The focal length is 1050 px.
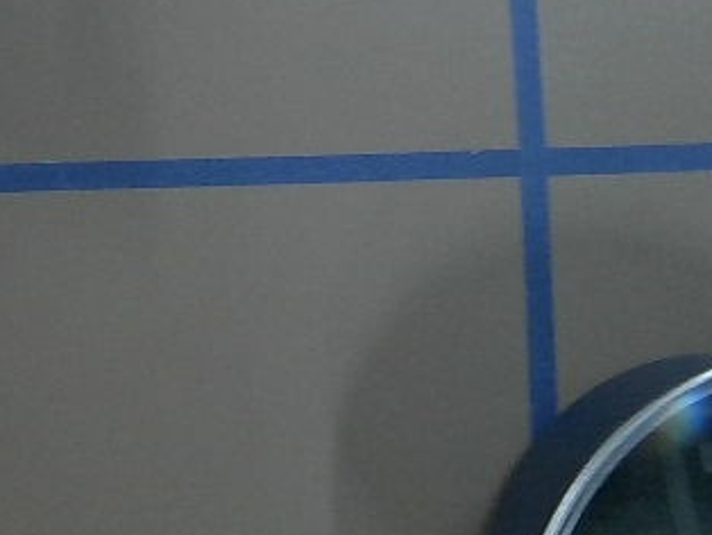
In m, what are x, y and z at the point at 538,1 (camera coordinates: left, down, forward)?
(-0.063, -0.092, 0.358)

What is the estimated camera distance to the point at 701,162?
35.8 centimetres

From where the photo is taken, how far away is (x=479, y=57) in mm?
356

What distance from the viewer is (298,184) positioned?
0.35 meters

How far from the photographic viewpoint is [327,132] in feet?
1.16

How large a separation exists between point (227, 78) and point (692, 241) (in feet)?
0.55

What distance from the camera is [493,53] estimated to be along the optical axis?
0.36 metres

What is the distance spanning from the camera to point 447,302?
0.35 m

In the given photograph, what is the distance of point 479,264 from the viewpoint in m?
0.35

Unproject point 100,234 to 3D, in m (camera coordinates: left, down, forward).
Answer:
(0.085, -0.011, 0.349)

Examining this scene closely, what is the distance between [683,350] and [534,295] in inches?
2.08

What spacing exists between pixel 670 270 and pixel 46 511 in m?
0.22

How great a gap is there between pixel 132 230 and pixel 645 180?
6.82 inches

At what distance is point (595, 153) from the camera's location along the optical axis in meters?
0.36

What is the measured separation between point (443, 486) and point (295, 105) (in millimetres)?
135

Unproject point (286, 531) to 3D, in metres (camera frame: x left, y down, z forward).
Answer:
(0.023, 0.086, 0.349)

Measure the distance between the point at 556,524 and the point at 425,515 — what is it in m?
0.07

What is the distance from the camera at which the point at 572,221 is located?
35.6 cm
